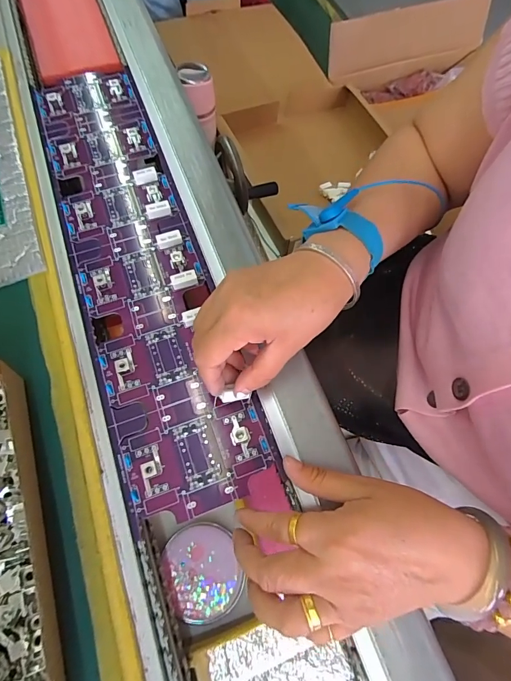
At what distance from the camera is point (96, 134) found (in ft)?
1.315

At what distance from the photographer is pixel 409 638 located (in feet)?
0.766

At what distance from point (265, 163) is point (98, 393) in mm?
524

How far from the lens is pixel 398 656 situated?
0.230 meters

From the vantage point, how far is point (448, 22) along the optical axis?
3.453 feet

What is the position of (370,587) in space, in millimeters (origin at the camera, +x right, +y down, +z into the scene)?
(63, 136, 207)

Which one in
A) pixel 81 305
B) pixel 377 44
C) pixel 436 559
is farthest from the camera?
pixel 377 44

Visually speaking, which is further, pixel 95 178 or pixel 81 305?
pixel 95 178

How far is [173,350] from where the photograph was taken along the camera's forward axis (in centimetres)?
30.9

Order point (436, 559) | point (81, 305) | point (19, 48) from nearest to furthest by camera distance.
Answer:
point (436, 559) < point (81, 305) < point (19, 48)

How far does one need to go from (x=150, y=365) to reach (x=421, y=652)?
0.263 m

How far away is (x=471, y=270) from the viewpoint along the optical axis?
0.781 ft

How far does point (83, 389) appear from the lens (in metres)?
0.287

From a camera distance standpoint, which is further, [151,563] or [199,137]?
[199,137]

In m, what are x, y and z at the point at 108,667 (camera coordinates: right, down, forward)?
(-0.085, 0.190, 0.219)

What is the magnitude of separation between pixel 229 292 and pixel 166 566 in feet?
0.762

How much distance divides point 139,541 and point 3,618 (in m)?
0.080

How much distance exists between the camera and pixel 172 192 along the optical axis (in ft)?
1.221

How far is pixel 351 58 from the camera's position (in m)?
1.058

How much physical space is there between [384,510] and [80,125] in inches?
18.18

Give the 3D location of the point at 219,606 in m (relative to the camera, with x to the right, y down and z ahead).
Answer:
(-0.029, 0.209, 0.296)

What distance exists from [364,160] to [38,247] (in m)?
0.576

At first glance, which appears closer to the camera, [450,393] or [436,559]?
[436,559]
